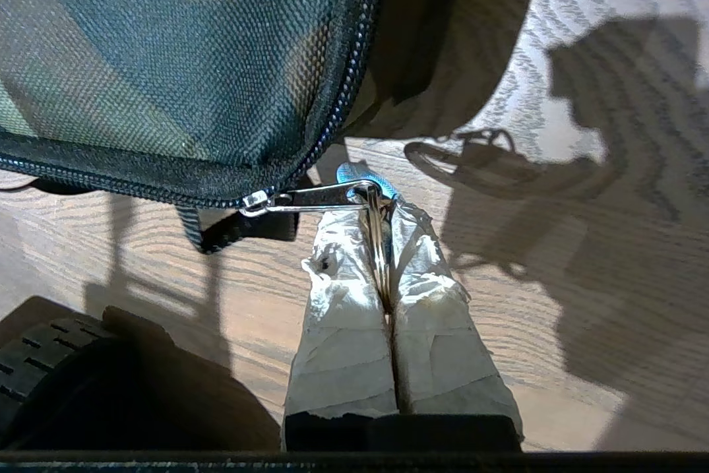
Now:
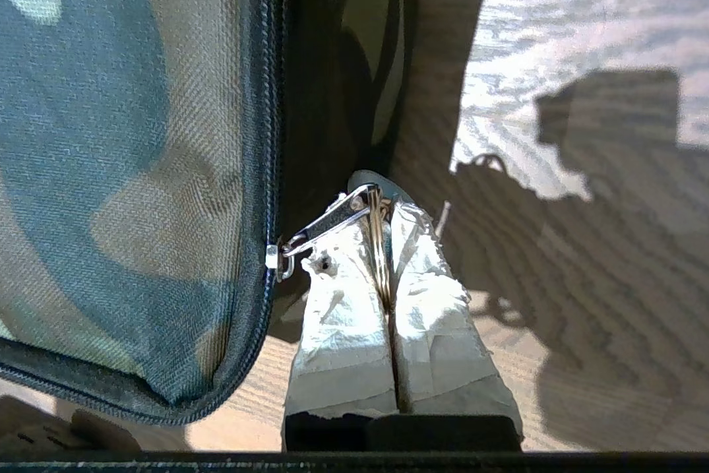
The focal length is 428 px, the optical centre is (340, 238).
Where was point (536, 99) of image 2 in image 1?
out of view
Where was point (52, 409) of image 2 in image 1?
[82, 308]
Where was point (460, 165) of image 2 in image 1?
out of view
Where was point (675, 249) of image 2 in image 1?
out of view
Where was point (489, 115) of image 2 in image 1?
out of view
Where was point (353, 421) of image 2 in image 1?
on the gripper
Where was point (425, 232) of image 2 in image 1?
on the gripper
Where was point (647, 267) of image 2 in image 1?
out of view
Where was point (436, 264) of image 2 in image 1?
on the gripper
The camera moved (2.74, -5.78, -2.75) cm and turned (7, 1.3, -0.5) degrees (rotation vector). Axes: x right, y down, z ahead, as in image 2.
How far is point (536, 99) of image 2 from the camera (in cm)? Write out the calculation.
Match in image 1: out of view, so can't triangulate
Depth ≈ 22.1 cm
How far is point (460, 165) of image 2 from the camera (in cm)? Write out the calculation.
Match in image 1: out of view, so can't triangulate
Depth ≈ 24.4 cm
